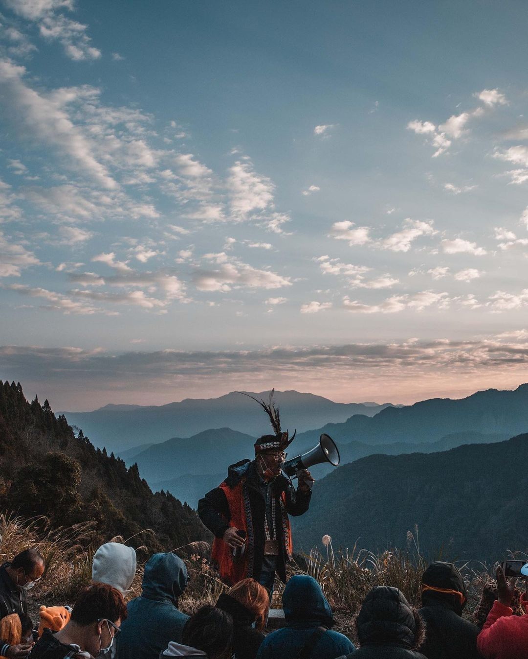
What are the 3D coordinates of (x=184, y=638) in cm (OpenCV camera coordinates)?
(-39, 152, 279)

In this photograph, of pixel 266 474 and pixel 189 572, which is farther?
pixel 189 572

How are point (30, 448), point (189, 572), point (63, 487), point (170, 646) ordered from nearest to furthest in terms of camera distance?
point (170, 646) → point (189, 572) → point (63, 487) → point (30, 448)

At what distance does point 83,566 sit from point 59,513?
8.79 meters

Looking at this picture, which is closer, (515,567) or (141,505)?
(515,567)

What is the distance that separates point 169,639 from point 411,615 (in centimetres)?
149

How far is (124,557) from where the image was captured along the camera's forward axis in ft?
12.8

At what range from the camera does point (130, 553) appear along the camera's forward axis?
398cm

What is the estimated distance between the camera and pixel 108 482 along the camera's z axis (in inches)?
1410

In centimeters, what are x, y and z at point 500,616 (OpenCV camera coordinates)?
(132, 160, 316)

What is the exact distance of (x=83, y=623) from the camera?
2889 millimetres

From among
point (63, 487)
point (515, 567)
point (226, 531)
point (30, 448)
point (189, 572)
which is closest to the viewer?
point (515, 567)

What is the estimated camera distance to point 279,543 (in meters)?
4.68

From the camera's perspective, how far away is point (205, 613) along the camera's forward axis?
9.13 feet

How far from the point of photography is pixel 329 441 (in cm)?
493

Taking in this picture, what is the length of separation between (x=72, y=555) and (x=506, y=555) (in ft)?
21.2

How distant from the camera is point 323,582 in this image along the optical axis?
646cm

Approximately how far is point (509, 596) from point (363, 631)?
1238 mm

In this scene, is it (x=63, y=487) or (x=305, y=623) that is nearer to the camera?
(x=305, y=623)

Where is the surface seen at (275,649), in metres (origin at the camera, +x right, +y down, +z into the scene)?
(0.06, 1.57, 2.79)

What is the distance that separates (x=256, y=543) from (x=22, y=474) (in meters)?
12.3

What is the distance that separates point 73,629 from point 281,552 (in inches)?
84.2

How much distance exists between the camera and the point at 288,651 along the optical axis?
9.09 ft
